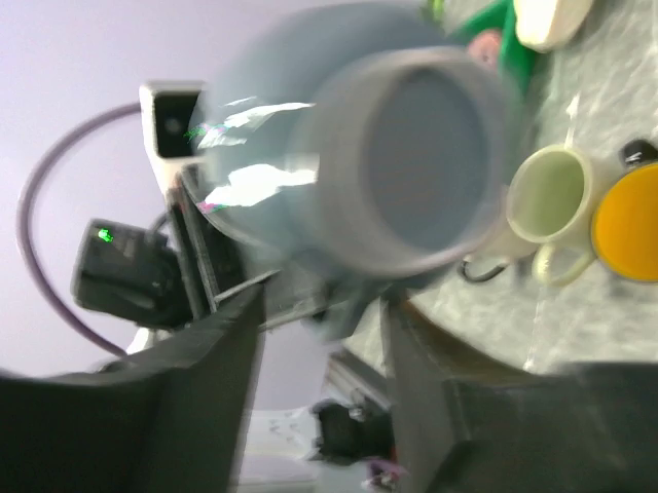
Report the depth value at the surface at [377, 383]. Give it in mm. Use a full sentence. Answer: From the lens, the surface at [377, 383] is about 750 mm away.
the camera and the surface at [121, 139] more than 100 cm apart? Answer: No.
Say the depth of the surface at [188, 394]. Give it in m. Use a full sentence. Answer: The distance from the camera to the surface at [188, 394] is 0.074 m.
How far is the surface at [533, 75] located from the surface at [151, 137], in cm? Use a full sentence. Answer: The distance from the surface at [533, 75] to the surface at [151, 137] is 48.2 cm.
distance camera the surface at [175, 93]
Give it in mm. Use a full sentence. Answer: The camera is separated from the surface at [175, 93] by 233 mm.
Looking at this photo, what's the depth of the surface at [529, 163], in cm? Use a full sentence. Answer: Measured from the camera, the surface at [529, 163] is 38.6 cm away.
